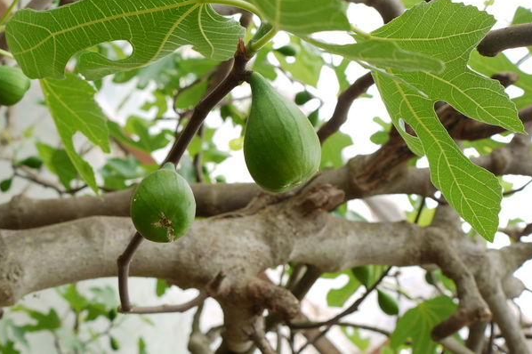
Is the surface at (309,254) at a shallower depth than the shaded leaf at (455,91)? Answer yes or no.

no

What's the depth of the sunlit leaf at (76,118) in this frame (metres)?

About 0.707 m from the camera.

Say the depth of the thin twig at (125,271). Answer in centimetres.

Maybe 53.5 cm.

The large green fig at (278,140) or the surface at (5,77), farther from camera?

The surface at (5,77) is the farther one.

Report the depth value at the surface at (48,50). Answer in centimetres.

I'd say 52.4 cm.

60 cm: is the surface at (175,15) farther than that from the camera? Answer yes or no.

no

